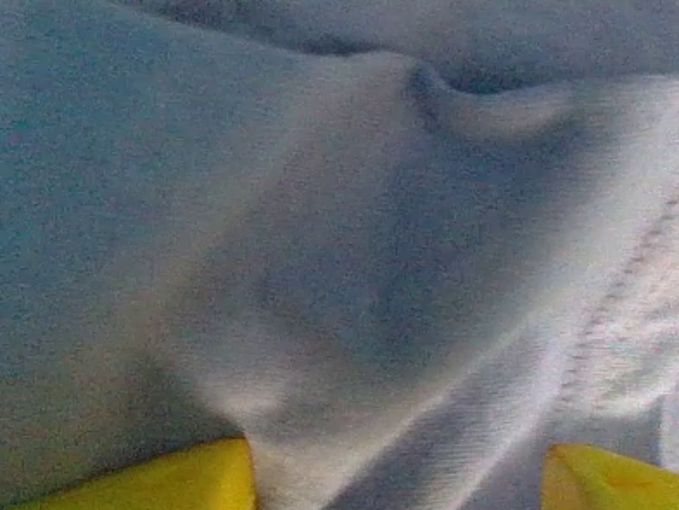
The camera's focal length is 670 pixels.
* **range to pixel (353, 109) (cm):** 8.4
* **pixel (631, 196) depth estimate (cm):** 9.3
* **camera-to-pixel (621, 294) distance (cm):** 10.1
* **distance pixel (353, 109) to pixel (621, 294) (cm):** 5.1
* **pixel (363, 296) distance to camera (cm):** 8.9
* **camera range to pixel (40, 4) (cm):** 7.3
